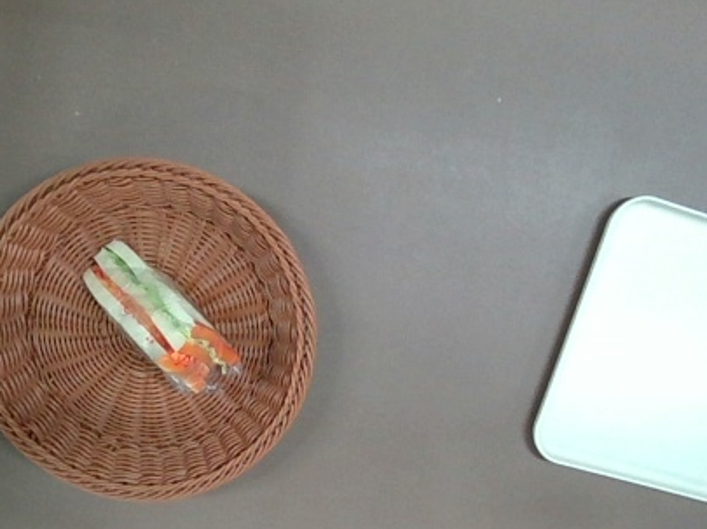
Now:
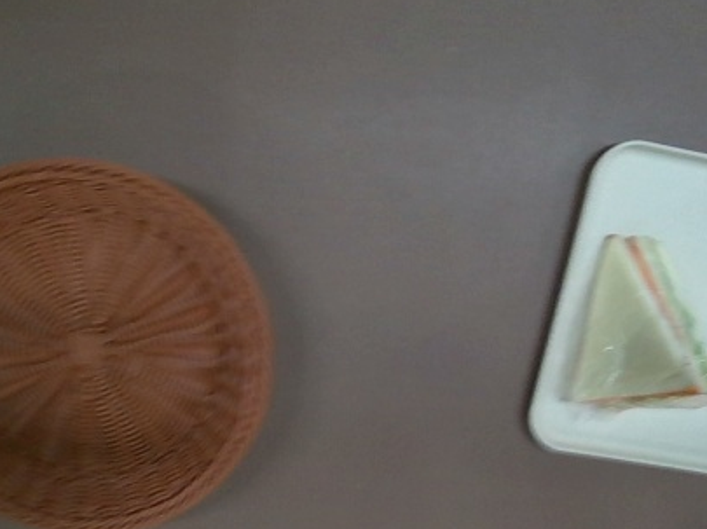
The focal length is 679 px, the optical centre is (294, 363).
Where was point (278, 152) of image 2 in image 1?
[337, 173]
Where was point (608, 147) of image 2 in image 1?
[624, 199]
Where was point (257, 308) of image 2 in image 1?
[308, 308]
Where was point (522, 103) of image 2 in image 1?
[554, 153]
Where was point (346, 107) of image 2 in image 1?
[401, 140]
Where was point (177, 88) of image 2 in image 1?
[254, 107]
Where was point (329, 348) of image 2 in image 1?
[362, 351]
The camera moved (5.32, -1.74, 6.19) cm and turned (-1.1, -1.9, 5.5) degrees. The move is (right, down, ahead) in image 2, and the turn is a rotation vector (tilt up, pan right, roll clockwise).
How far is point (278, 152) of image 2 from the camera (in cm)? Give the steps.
In image 1: (337, 173)
Lens distortion: small
Corrected for the turn = (337, 173) rotated by (1.1, 1.9, -5.5) degrees = (341, 154)
Parallax in x = 341 - 278 = 63 px
Pixels from centre = 341 - 294 = 47 px
Depth = (focal length · move right - pixels from centre · move ahead) / parallax = (679 · 5.32 - 47 · 6.19) / 63 = (3612.28 - 290.93) / 63 = 3321.35 / 63 = 52.7 cm
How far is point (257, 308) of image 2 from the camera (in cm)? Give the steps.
In image 1: (308, 308)
Lens distortion: small
Corrected for the turn = (308, 308) rotated by (1.1, 1.9, -5.5) degrees = (325, 293)
Parallax in x = 325 - 257 = 68 px
Pixels from centre = 325 - 294 = 31 px
Depth = (focal length · move right - pixels from centre · move ahead) / parallax = (679 · 5.32 - 31 · 6.19) / 68 = (3612.28 - 191.89) / 68 = 3420.39 / 68 = 50.3 cm
